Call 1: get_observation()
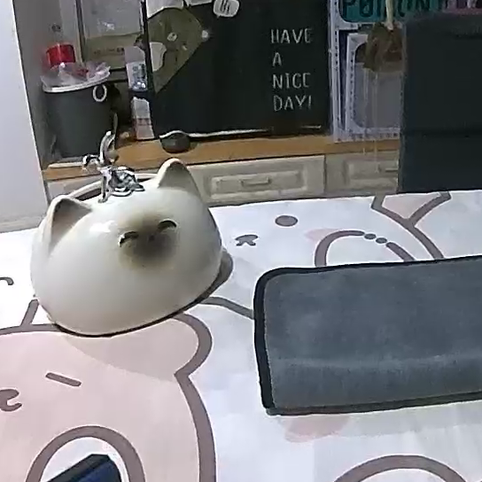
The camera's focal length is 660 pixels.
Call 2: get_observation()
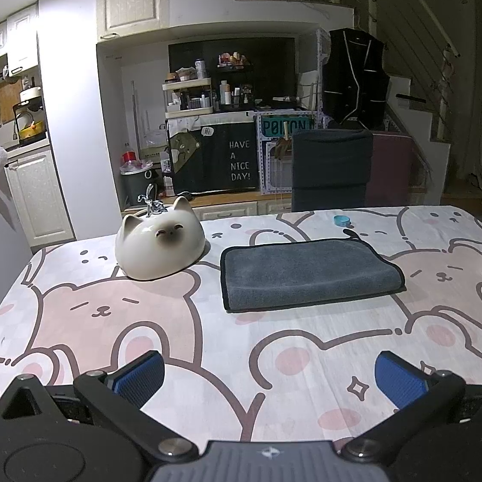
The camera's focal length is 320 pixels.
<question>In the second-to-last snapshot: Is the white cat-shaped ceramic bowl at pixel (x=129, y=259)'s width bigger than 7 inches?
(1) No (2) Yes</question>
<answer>1</answer>
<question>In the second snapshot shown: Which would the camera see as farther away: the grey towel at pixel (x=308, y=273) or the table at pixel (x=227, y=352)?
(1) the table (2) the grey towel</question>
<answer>2</answer>
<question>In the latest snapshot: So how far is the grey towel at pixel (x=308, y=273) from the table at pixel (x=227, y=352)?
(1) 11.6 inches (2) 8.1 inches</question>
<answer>2</answer>
